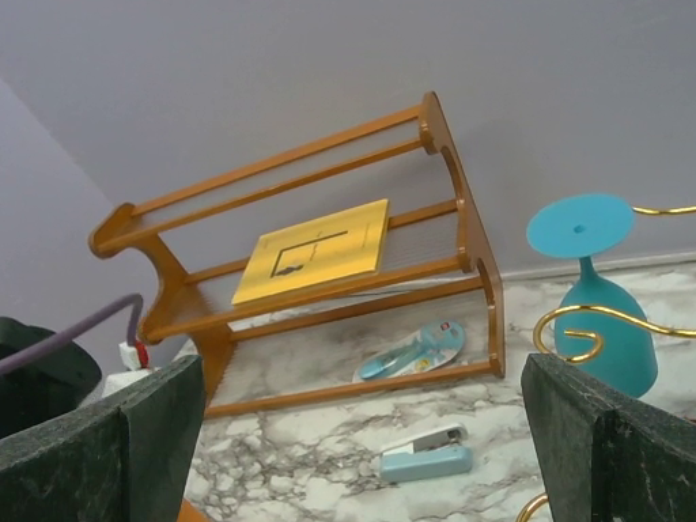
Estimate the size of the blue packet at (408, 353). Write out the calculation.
Physical size ≈ 15.8 cm
Edges: (355, 372), (465, 335)
Apparent size = √((465 - 355)² + (372 - 335)²) = 116 px
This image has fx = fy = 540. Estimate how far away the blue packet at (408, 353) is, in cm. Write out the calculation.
Distance from the camera = focal length × physical size / apparent size = 540 × 15.8 / 116 = 73.6 cm
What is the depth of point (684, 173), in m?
0.63
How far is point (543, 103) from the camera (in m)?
0.63
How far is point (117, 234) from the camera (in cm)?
73.8
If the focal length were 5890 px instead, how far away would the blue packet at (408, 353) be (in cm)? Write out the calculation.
Distance from the camera = focal length × physical size / apparent size = 5890 × 15.8 / 116 = 802.3 cm
